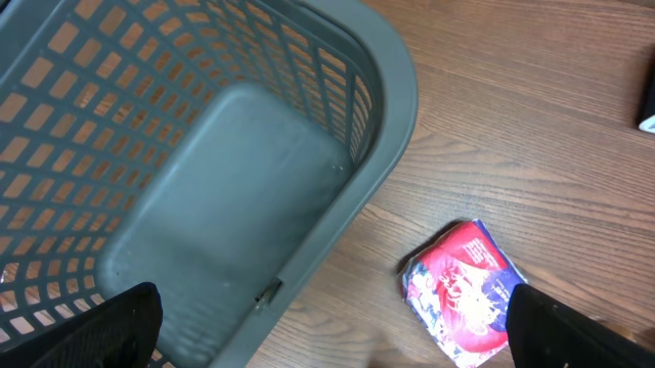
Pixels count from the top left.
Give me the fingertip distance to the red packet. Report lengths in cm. 32.5 cm
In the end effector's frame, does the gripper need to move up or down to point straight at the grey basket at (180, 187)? down
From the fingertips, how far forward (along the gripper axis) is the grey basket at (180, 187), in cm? 35.0 cm
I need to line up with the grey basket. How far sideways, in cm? 21.0 cm to the left
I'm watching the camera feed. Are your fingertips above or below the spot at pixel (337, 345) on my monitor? above
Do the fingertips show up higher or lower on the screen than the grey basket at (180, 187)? lower
